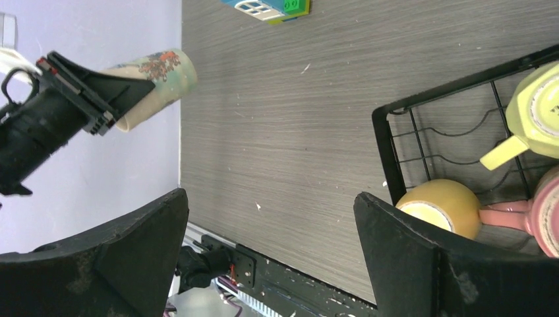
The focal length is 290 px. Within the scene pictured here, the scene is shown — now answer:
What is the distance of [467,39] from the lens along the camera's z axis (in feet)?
1.13

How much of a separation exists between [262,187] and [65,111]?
36.4 cm

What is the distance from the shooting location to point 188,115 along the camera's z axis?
77.3 centimetres

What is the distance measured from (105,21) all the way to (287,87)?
0.52 metres

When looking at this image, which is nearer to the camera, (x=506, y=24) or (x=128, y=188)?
(x=506, y=24)

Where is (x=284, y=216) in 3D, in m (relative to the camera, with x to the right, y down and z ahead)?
(0.017, 0.106, 0.559)

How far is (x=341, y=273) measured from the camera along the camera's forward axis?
0.48 meters

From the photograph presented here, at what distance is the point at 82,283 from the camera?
6.8 centimetres

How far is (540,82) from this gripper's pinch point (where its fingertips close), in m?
0.22

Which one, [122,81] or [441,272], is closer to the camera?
[441,272]

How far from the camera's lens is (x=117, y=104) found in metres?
0.37

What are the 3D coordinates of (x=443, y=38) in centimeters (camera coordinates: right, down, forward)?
(21.4, -15.8, 36.1)

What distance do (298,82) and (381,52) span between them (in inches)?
6.12

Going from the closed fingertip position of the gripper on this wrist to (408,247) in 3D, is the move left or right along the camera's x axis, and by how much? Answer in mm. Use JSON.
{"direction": "right", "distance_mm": 45}

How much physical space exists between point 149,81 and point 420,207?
1.247 ft

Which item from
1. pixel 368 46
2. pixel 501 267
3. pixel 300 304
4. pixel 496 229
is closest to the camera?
pixel 501 267

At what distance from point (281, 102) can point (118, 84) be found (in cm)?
28.0

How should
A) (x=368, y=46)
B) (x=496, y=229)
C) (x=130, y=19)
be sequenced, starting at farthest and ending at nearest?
(x=130, y=19)
(x=368, y=46)
(x=496, y=229)

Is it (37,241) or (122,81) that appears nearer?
(122,81)

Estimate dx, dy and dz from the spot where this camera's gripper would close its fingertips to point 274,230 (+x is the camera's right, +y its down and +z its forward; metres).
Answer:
(0.000, 0.120, 0.431)

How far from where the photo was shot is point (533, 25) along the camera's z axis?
0.998 feet

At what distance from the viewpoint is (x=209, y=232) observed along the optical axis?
2.411ft

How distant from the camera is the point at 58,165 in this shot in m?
0.67

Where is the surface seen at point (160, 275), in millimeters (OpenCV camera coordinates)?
(-46, 45, 113)

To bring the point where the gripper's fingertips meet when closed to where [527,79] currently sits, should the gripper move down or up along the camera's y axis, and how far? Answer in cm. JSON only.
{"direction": "up", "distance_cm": 8.4}

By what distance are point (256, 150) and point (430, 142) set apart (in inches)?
13.10

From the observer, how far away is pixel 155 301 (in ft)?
0.36
